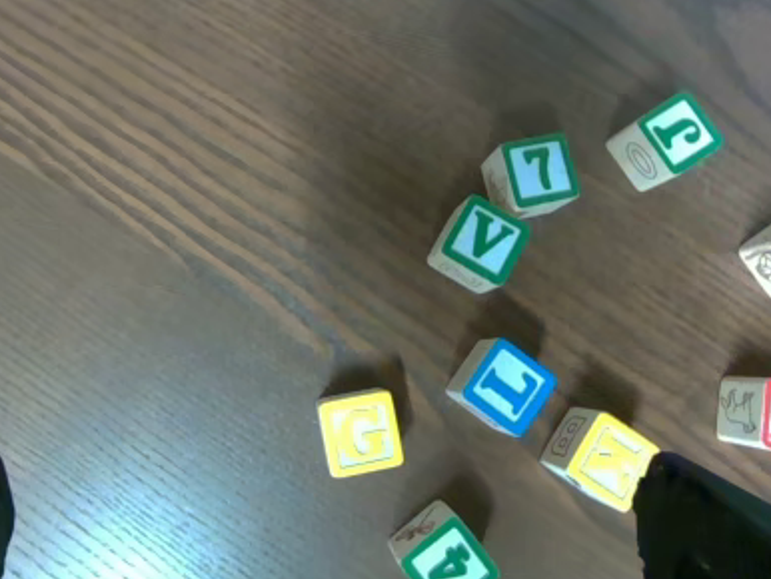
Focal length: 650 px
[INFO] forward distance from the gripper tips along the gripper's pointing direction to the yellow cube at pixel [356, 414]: 13.8 centimetres
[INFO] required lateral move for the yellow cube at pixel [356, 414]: right
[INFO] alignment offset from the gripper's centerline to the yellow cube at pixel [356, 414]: right: 1.6 centimetres, then down: 9.9 centimetres
